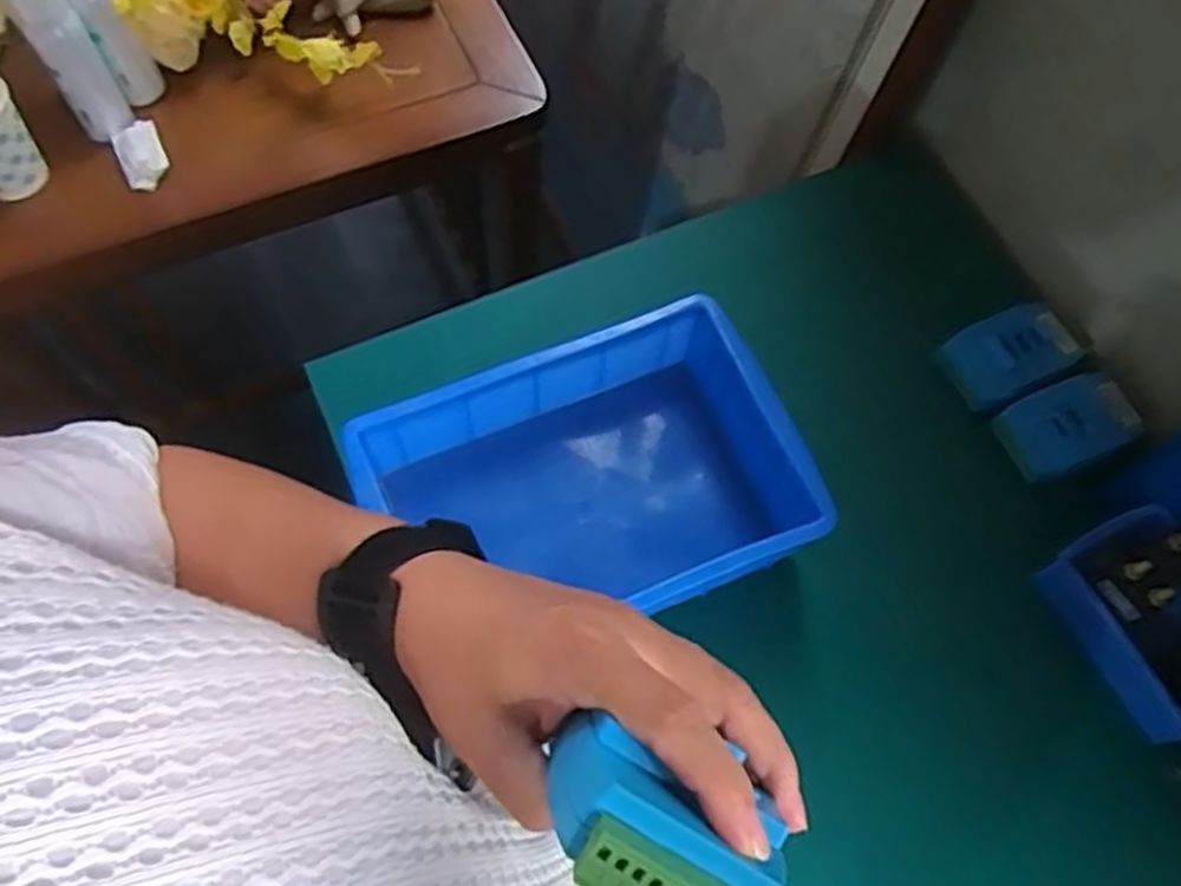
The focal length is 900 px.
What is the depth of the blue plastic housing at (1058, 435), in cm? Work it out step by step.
Edge pixels: (1007, 453), (1124, 395)
Real size: about 10.1 cm
Size in the image = sqrt((1124 - 1007)^2 + (453 - 395)^2) = 131 px
Distance = focal length * real size / size in the image = 900 * 10.1 / 131 = 69.4 cm
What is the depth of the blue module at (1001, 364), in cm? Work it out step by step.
Edge pixels: (953, 383), (1063, 324)
Real size: about 9.9 cm
Size in the image = sqrt((1063 - 953)^2 + (383 - 324)^2) = 125 px
Distance = focal length * real size / size in the image = 900 * 9.9 / 125 = 71.3 cm
